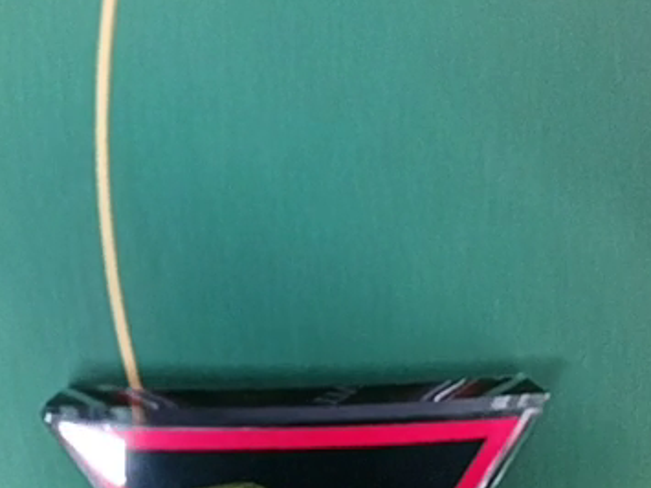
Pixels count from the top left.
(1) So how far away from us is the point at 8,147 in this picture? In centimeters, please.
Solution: 8.2 centimetres
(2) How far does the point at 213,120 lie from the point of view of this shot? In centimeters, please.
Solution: 8.3 centimetres
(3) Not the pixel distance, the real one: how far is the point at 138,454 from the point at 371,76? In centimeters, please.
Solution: 5.9 centimetres
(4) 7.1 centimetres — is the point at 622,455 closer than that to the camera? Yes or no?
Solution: no
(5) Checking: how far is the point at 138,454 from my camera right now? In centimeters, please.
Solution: 7.5 centimetres
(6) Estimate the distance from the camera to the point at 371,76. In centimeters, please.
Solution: 8.3 centimetres
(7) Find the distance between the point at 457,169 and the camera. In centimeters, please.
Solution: 8.4 centimetres
